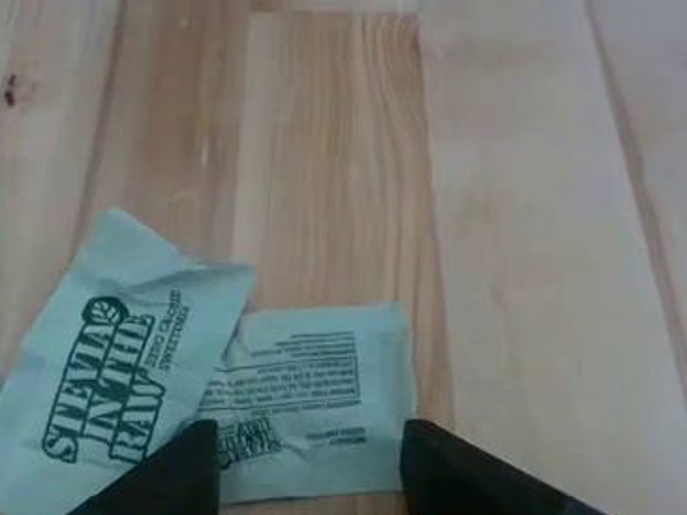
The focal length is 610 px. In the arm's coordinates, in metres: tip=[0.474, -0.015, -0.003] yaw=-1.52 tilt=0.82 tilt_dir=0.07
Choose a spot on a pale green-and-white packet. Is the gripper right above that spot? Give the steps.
Pale green-and-white packet: pixel (308, 401)
Where the gripper would land: (317, 453)
Gap right in the image ≈ -0.002 m
Gap up in the image ≈ 0.009 m
Image right, in the arm's axes = (cos(yaw), sin(yaw)) = (cos(-1.52), sin(-1.52)) = (0.051, -0.999)
Image up, in the arm's axes = (-sin(yaw), cos(yaw)) = (0.999, 0.051)
Move = gap right × image right + gap up × image up = -0.002 × (0.051, -0.999) + 0.009 × (0.999, 0.051) = (0.009, 0.002) m
New position = tip + move = (0.474, -0.015) + (0.009, 0.002) = (0.483, -0.013) m
Distance to move = √(0.009² + 0.002²) = 0.009 m
Lined up (within 0.02 m)? 0.009 < 0.02, so yes
